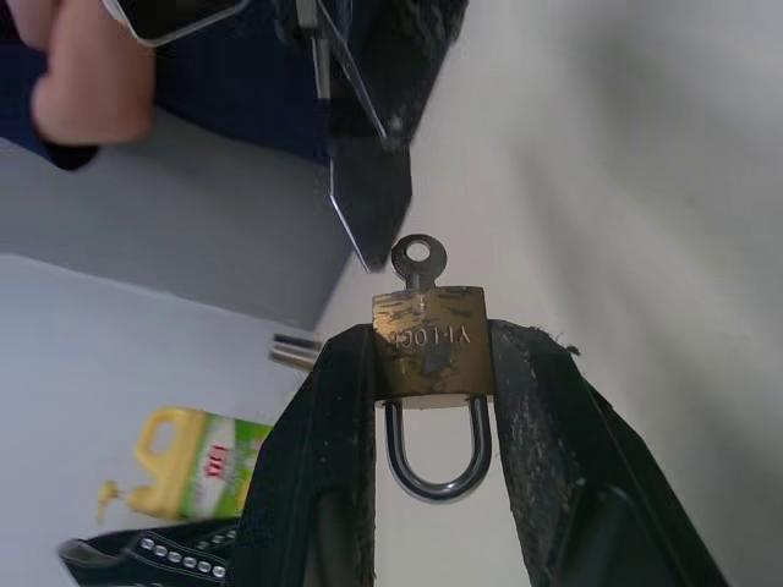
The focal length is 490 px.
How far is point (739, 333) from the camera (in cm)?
13.0
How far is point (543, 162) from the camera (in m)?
0.262
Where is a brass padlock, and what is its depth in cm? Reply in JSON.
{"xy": [431, 327], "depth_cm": 9.6}
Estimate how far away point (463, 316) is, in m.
0.096
